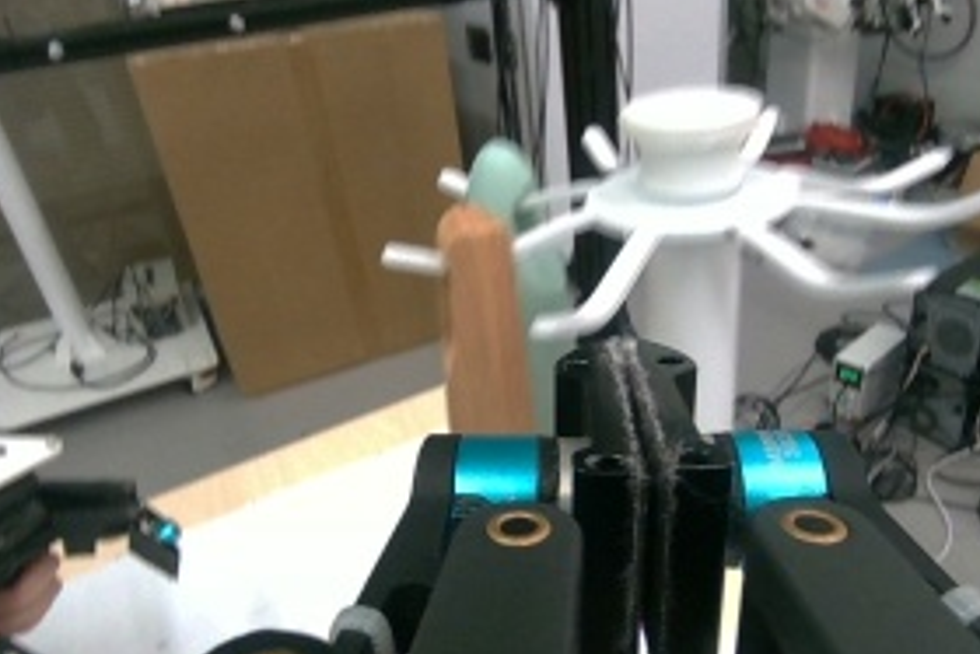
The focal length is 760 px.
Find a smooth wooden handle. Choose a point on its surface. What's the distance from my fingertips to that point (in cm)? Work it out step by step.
Where the fingertips would meet: pixel (599, 420), depth: about 11.2 cm
Smooth wooden handle: pixel (491, 393), depth: about 14.3 cm
Ahead = object depth - fingertip depth = 14.3 - 11.2 = 3.1 cm
Right of the fingertips: about -1.8 cm
Down from the fingertips: about -0.3 cm
Distance = sqrt(ahead^2 + right^2 + down^2) = sqrt(3.1^2 + (-1.8)^2 + (-0.3)^2) = 3.6 cm
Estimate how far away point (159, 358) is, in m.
2.161
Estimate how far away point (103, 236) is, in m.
2.428
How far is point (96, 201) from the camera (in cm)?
237.4
